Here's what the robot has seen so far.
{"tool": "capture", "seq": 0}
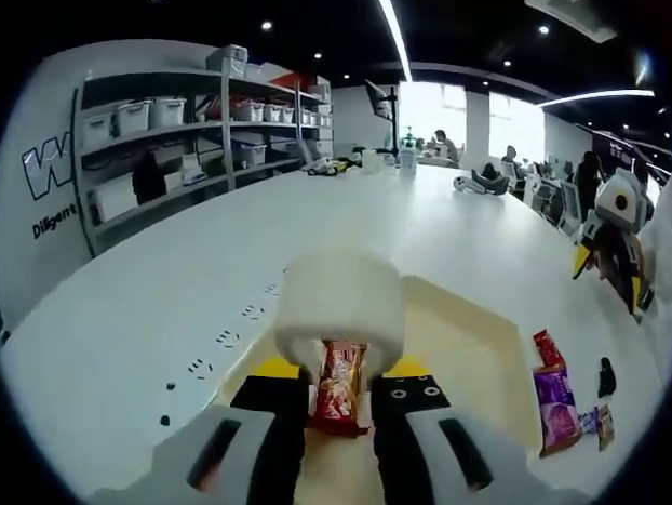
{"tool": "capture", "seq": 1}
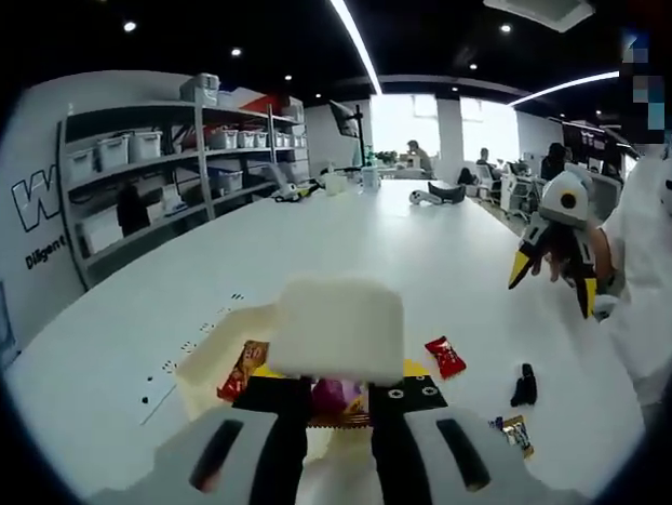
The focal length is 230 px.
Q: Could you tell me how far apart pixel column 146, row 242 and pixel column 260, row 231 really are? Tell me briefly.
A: Just about 201.4cm.
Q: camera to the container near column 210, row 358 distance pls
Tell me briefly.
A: 20.0cm, roughly.
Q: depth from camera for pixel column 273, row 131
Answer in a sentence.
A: It's roughly 307.0cm from the lens.
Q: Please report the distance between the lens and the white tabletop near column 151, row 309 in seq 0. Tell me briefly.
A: Roughly 21.2cm from the viewpoint.
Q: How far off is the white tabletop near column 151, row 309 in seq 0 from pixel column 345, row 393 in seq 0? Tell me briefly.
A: Around 26.1cm.
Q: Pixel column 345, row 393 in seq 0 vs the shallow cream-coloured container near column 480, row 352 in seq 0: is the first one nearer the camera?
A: Yes
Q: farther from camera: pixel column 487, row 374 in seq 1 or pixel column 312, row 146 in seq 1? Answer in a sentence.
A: Pixel column 312, row 146 in seq 1 is more distant.
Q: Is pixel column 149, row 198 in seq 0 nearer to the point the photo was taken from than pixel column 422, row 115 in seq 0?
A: Yes
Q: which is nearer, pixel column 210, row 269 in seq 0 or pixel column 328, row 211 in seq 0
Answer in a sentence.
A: It's pixel column 210, row 269 in seq 0.
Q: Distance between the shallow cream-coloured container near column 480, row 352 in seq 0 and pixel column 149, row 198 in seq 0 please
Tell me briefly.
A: Roughly 212.0cm.
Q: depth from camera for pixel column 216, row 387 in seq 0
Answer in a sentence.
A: Pixel column 216, row 387 in seq 0 sits about 13.5cm away.
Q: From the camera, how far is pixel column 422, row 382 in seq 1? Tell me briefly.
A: Depth: 7.9cm.
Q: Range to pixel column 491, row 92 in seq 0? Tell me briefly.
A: 343.0cm from the camera.
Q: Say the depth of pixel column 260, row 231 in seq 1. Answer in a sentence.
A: The depth is 69.3cm.
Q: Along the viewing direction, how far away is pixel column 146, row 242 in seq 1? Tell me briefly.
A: Roughly 175.0cm from the viewpoint.
